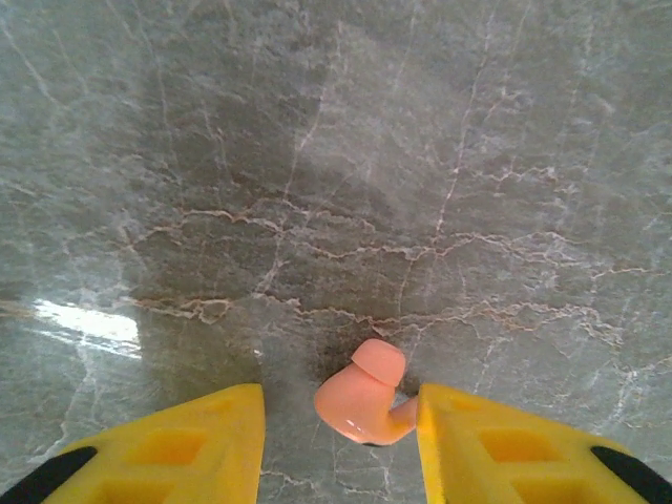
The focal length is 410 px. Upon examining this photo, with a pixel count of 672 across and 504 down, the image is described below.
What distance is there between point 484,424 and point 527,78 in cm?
6.5

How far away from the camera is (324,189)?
78 millimetres

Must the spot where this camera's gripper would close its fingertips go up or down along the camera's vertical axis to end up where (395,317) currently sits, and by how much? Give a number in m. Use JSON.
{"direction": "up", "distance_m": 0.019}

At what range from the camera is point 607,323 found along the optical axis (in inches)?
4.38

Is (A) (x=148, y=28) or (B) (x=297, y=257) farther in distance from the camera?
(B) (x=297, y=257)

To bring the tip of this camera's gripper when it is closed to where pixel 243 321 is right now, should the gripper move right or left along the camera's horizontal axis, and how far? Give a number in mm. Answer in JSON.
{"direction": "left", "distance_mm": 21}

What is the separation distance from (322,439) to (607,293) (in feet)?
0.273

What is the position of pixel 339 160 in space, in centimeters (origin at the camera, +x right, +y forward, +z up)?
(0.0, 7.7, 1.6)

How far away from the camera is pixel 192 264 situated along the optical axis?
0.257 ft

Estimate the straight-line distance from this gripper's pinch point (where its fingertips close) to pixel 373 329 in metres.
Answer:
0.018

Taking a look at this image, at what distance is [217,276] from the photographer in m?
0.081

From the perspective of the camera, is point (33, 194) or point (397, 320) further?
point (397, 320)

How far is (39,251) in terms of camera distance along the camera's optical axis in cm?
7.1

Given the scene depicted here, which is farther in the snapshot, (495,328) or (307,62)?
(495,328)

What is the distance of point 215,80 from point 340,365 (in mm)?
66

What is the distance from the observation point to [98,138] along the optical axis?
66mm

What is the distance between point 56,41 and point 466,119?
0.069 meters

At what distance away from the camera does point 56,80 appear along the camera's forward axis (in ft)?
0.203

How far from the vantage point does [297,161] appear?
7.5cm

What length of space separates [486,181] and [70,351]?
0.297 ft

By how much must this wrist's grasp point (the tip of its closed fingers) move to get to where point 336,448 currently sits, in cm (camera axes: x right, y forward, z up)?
(-0.1, 1.4, -1.7)

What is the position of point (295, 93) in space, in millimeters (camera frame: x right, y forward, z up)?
(-8, 70, 27)

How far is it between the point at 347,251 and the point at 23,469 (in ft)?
0.278

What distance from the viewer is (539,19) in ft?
0.244

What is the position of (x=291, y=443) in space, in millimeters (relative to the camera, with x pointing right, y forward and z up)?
(-12, 103, -49)
